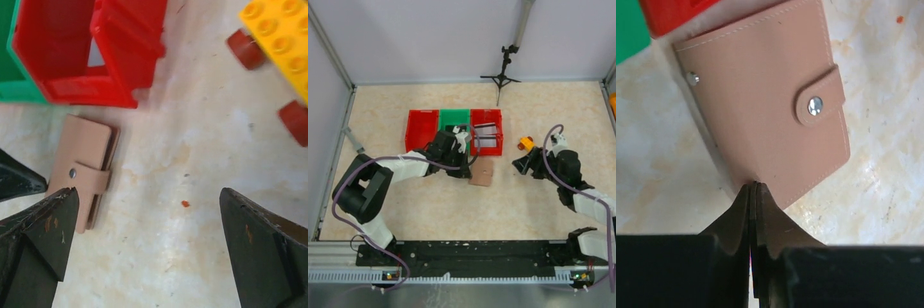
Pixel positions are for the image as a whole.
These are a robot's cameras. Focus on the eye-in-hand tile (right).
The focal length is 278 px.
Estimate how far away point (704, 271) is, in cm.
3.2
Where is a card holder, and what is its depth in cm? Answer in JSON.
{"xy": [767, 110], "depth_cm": 14.1}
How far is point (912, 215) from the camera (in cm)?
27.5
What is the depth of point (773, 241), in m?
0.078
